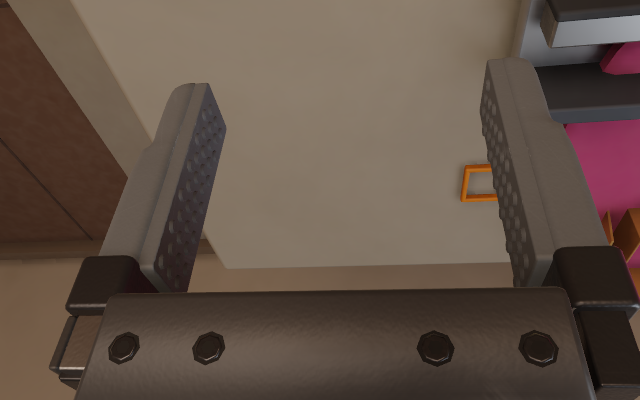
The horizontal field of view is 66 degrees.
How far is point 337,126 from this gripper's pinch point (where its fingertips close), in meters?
0.476

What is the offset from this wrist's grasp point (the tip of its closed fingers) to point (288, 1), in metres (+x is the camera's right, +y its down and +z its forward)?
(-0.037, -0.165, 0.344)

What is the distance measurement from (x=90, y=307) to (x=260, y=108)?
20.23 inches

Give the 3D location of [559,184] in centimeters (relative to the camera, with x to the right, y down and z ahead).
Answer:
(4.4, -0.3, 9.0)

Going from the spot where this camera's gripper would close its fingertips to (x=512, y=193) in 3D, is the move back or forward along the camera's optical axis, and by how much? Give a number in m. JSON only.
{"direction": "back", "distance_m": 0.033}

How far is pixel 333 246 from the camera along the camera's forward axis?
81.8cm

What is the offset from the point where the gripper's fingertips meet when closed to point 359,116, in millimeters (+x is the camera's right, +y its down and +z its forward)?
(41, -73, 457)

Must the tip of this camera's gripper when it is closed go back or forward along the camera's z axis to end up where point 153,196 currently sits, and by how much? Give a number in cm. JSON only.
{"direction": "back", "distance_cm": 2.5}

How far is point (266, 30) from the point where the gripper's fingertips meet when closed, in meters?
0.403

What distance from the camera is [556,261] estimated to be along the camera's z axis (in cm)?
8.1

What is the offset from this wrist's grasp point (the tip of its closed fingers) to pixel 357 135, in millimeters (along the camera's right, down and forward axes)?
(40, -53, 482)

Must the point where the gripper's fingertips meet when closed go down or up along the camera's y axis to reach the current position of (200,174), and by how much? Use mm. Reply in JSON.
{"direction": "down", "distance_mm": 21}

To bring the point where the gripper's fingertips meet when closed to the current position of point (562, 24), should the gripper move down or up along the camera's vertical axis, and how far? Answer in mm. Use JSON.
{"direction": "up", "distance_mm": 122}

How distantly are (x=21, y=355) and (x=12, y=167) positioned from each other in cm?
81.2

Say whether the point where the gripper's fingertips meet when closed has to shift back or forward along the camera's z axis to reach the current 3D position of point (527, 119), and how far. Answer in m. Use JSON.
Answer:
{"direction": "back", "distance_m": 0.026}

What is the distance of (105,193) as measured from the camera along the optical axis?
6.686 ft

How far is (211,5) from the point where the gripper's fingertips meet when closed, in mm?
404

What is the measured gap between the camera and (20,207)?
2.151m

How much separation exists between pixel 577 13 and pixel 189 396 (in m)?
0.415

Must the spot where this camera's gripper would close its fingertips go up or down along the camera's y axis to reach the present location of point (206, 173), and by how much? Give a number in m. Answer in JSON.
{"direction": "down", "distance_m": 0.021}
